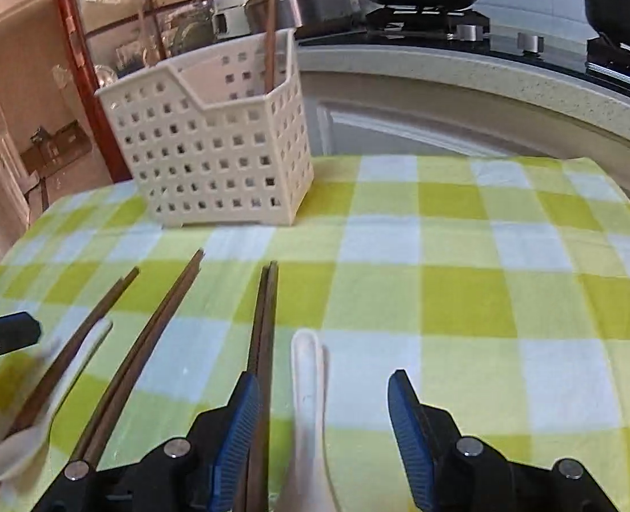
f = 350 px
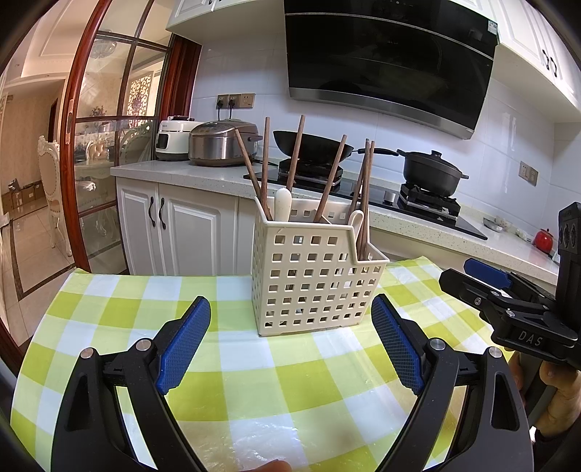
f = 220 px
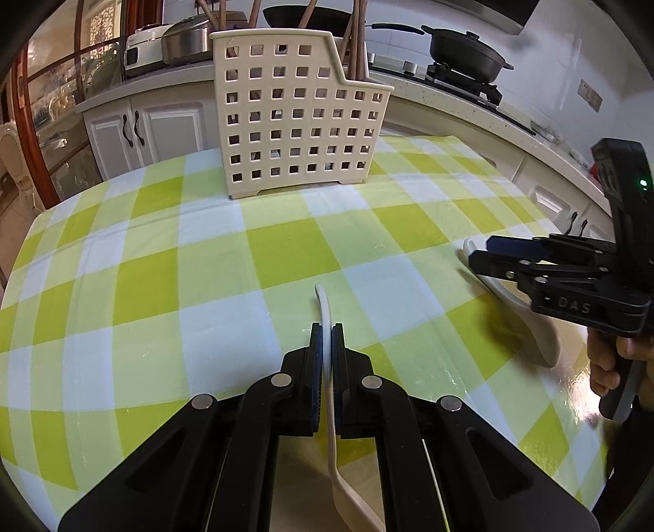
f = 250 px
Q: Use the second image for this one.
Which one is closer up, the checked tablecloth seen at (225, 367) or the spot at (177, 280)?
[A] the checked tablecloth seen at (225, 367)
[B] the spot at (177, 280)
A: [A]
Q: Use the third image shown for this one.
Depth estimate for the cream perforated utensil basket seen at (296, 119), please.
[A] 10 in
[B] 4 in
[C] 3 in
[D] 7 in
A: [D]
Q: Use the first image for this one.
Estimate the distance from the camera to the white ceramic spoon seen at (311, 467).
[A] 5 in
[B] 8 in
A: [A]
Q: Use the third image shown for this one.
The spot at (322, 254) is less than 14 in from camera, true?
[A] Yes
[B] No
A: [A]
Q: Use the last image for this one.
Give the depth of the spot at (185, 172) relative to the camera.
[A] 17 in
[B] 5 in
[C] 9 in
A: [C]
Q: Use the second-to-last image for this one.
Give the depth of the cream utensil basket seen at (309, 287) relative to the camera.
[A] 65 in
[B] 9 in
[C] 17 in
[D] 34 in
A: [B]
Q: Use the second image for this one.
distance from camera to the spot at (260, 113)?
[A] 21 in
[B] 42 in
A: [B]
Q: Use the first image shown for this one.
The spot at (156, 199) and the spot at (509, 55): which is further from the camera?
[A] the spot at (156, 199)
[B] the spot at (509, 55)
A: [B]
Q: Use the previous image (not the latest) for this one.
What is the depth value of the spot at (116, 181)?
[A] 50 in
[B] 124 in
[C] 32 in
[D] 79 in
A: [C]
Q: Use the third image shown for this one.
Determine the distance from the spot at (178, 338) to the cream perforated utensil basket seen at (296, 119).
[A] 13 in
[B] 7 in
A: [B]
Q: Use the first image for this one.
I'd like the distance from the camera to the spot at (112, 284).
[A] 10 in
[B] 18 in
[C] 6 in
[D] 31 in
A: [A]
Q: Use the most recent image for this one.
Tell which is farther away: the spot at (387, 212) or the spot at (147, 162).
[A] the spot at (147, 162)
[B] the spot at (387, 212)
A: [A]
